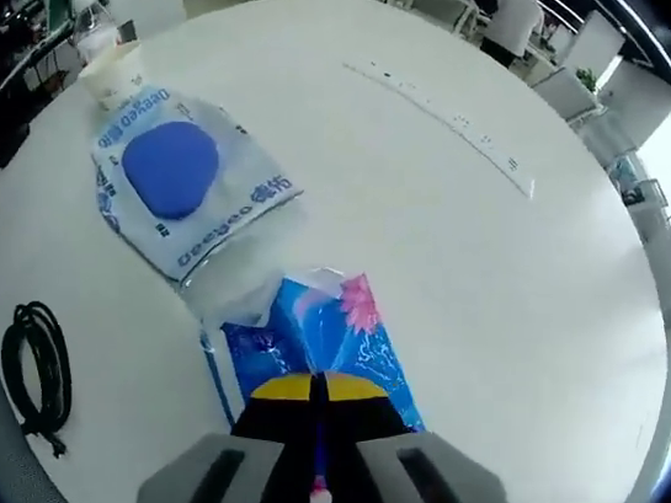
Q: Please compute the straight-line distance between the surface at column 451, row 389 and the surface at column 262, row 464. Use inches.
A: 5.8 inches
Q: Please compute the straight-line distance between the surface at column 200, row 380 and the surface at column 408, row 128. Use inches.
A: 11.1 inches
Q: Please compute the straight-line distance between the surface at column 190, row 454 and the surface at column 275, row 140. Use inches.
A: 8.6 inches
Q: Need depth of the surface at column 451, row 389 from the camera. Use inches.
A: 5.8 inches
Q: Please report the distance between the lens and the surface at column 275, row 140. Use inches.
A: 8.0 inches
Q: If I'm looking through this camera, how far away is the surface at column 200, row 380? Use inches.
A: 4.9 inches
Q: depth of the surface at column 262, row 464
Use inches.
A: 1.8 inches
Q: Please verify whether the lens is less than 20 inches from the surface at column 408, row 128.
A: Yep
